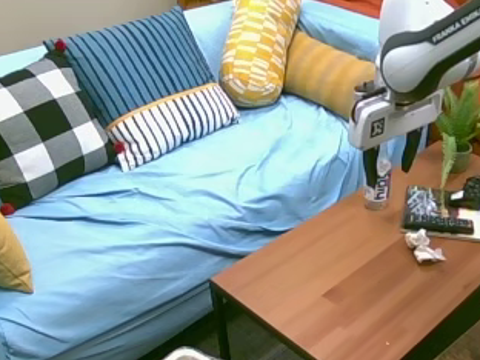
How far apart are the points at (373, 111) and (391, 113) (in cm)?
5.0
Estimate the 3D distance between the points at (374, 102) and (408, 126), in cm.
9.8
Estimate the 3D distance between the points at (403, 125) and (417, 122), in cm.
3.6
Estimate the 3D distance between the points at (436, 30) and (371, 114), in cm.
21.8
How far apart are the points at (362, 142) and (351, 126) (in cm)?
3.1
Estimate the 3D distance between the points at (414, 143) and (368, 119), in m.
0.161
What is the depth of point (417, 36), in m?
0.821
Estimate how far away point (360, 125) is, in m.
0.989
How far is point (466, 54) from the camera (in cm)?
78.7
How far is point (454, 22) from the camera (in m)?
0.778
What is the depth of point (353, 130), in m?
1.005
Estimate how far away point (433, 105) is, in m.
1.087
